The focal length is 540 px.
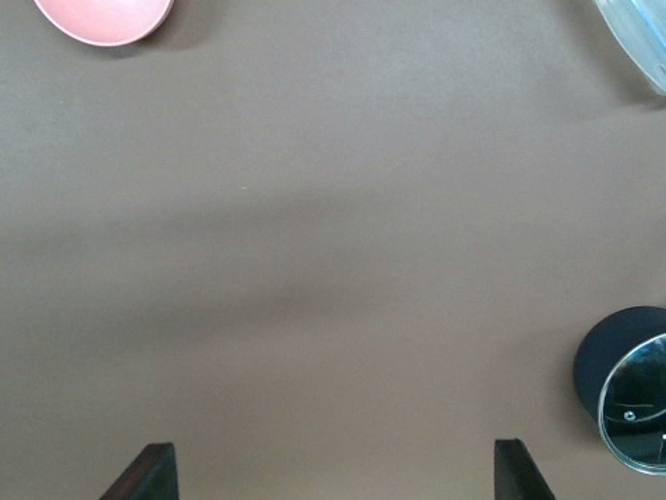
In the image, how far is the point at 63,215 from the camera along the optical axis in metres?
0.618

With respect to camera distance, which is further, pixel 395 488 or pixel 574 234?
pixel 395 488

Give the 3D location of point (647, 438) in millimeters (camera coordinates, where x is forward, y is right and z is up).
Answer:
(581, 356, -214)

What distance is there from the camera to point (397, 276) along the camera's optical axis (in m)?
0.612

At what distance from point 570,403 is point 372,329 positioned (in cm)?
26.3

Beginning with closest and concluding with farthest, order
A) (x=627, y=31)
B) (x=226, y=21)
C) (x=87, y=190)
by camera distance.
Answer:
(x=627, y=31) < (x=226, y=21) < (x=87, y=190)

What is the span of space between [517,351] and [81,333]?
515mm

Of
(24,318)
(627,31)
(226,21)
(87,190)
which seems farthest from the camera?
(24,318)

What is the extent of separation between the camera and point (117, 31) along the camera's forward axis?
1.800 ft

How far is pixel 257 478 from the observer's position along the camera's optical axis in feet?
2.261

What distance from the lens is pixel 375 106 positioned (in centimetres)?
56.8

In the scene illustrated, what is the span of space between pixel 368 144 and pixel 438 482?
0.433 m

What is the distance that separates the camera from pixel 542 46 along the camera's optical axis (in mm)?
542

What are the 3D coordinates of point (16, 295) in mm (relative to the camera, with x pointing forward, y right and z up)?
(645, -363, -53)

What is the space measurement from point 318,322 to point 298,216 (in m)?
0.127

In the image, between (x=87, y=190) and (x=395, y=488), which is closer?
(x=87, y=190)

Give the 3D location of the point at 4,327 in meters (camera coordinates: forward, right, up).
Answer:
(0.656, -0.382, -0.091)

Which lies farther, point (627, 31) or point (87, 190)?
point (87, 190)

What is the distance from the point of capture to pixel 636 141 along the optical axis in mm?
559

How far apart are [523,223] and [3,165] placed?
572mm

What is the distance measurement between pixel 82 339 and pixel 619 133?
65.2 centimetres

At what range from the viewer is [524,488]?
0.118 m

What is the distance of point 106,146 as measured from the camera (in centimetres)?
59.6
